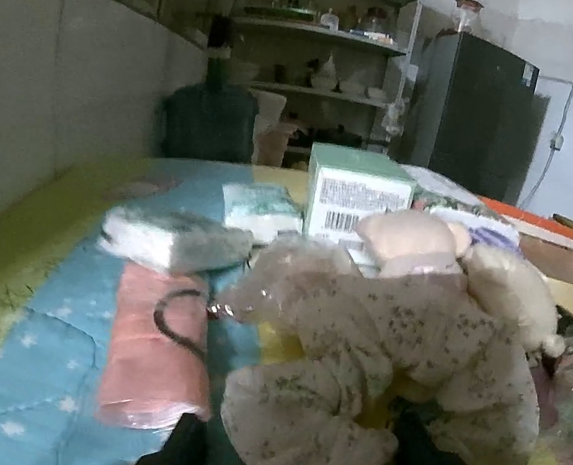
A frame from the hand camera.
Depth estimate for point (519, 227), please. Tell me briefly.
That's 43.4 cm.
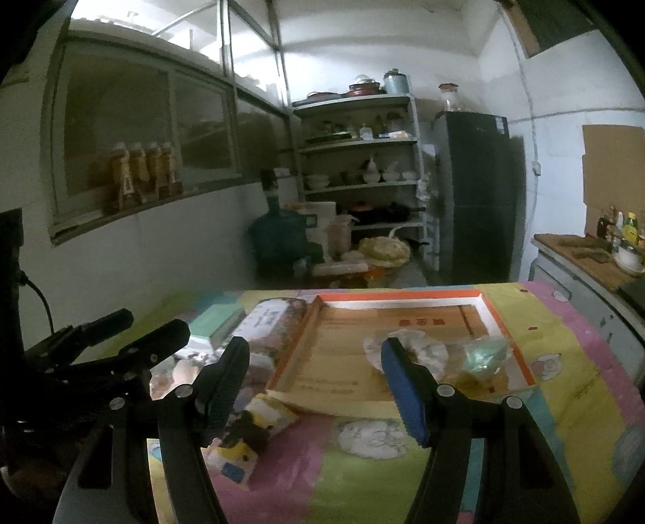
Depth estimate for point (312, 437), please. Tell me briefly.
That's 21.7 cm.
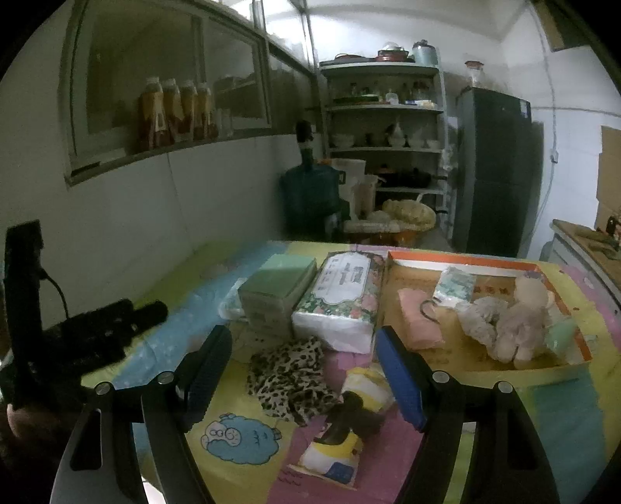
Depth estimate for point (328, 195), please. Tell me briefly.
That's 101.4 cm.
